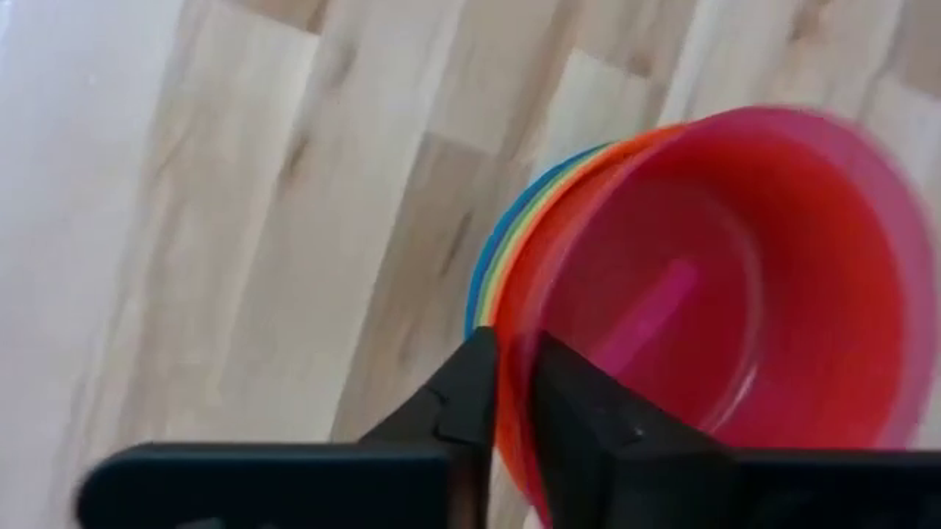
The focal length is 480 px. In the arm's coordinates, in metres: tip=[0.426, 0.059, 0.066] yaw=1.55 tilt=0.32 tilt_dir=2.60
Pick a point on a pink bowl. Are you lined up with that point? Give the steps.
Pink bowl: pixel (722, 279)
Spot straight below the gripper: (468, 304)
Offset right in the image ~ 0.074 m
Offset up in the image ~ 0.014 m
Image right, in the arm's axes = (cos(yaw), sin(yaw)) = (cos(1.55), sin(1.55)) = (0.021, 1.000)
Image up, in the arm's axes = (-sin(yaw), cos(yaw)) = (-1.000, 0.021)
Move = offset right * image right + offset up * image up = 0.074 * (0.021, 1.000) + 0.014 * (-1.000, 0.021) = (-0.012, 0.074) m
New position = tip + move = (0.426, 0.059) + (-0.012, 0.074) = (0.414, 0.133) m
Length of the move = sqrt((-0.012)**2 + 0.074**2) = 0.075 m
Lined up (within 0.02 m)? 0.075 >= 0.02, so no
